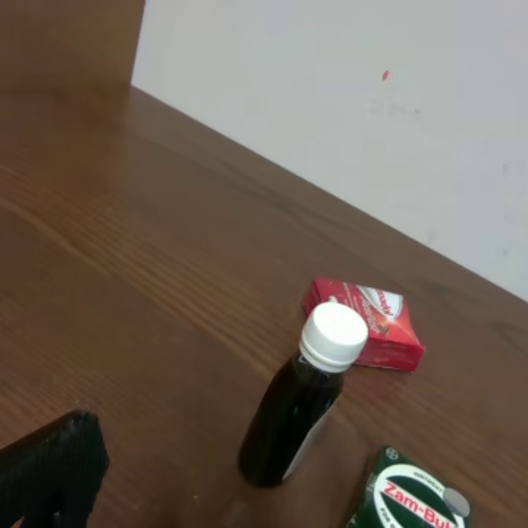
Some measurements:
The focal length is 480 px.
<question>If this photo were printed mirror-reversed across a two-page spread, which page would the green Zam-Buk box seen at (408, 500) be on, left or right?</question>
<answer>left</answer>
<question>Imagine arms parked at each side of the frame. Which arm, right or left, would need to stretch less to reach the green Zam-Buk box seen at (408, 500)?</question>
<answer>right</answer>
